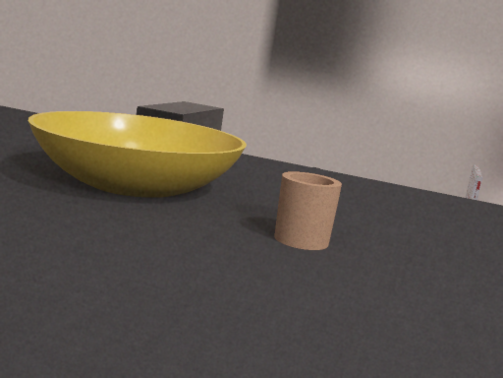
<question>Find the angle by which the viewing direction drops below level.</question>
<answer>around 13 degrees</answer>
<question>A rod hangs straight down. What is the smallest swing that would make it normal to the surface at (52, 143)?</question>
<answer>around 63 degrees</answer>
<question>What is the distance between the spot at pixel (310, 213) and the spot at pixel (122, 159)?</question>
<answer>around 4.6 inches</answer>
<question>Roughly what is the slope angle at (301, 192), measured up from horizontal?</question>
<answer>around 89 degrees</answer>
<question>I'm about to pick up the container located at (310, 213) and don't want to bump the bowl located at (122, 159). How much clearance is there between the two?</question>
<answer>around 1.8 inches</answer>
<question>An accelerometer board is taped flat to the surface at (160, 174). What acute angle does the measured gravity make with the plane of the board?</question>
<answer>around 38 degrees</answer>
